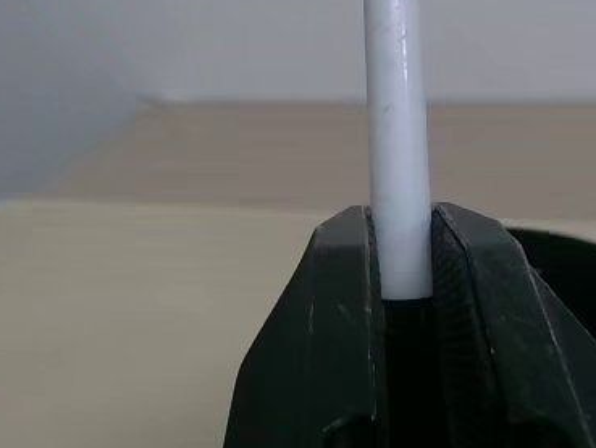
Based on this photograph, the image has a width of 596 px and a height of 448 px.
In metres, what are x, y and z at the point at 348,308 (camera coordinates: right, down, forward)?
(0.005, 0.009, 0.067)

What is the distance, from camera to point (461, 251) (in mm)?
76

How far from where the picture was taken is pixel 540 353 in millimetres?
61

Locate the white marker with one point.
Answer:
(394,71)

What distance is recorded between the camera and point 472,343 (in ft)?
0.213

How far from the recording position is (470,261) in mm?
73

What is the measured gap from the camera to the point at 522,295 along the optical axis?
0.067 m

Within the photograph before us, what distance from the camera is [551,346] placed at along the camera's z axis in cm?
6.2

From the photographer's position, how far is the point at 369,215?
0.094 meters

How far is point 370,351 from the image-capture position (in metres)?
0.062
